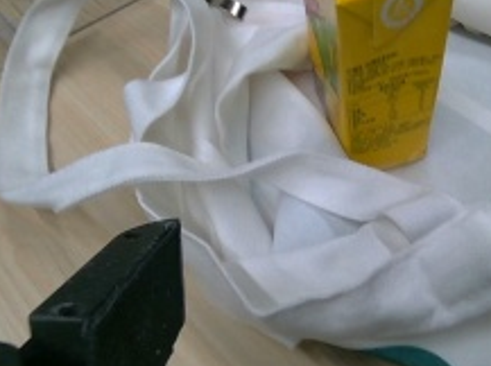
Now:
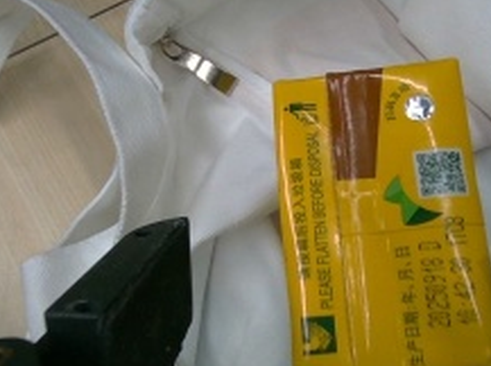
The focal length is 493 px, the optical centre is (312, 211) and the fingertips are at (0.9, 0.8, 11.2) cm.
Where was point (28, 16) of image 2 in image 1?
out of view
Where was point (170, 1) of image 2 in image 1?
out of view
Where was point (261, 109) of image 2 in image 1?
[268, 20]
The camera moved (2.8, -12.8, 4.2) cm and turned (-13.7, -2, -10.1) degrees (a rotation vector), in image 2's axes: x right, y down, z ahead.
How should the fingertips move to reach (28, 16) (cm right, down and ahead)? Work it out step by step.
Same point in image 1: out of view, so can't triangulate
Depth ≈ 20.0 cm
Right of the camera ≈ -11.7 cm
Down from the camera ≈ -8.0 cm
Offset = (right, down, depth) − fingertips = (-11.7, -8.0, 20.0) − (0.9, 0.8, 11.2) = (-12.6, -8.8, 8.8) cm
Between the fingers? no
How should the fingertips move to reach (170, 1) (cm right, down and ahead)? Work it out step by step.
Same point in image 1: out of view, so can't triangulate
Depth ≈ 16.9 cm
Right of the camera = (x − centre x) × depth ÷ focal length = (170 − 312) × 16.9 ÷ 493 = -4.9 cm
Down from the camera = (y − centre y) × depth ÷ focal length = (1 − 211) × 16.9 ÷ 493 = -7.2 cm
Offset = (right, down, depth) − fingertips = (-4.9, -7.2, 16.9) − (0.9, 0.8, 11.2) = (-5.8, -8.0, 5.7) cm
Between the fingers? no
